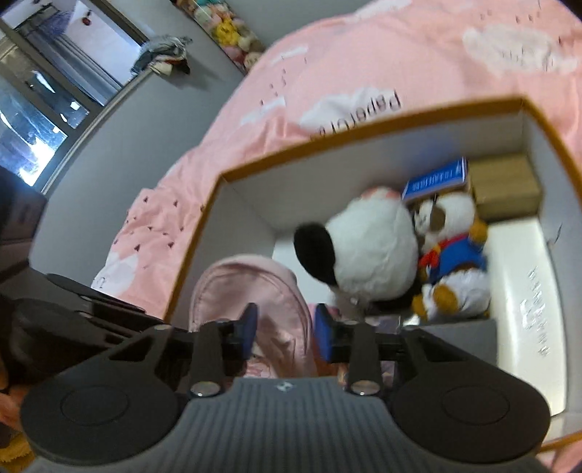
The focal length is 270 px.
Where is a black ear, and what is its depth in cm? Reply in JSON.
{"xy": [312, 240], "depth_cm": 19.5}
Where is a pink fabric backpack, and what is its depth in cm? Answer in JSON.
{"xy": [235, 281], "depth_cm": 15.2}
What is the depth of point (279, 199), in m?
0.288
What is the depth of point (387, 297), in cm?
19.0
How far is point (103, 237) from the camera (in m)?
1.157
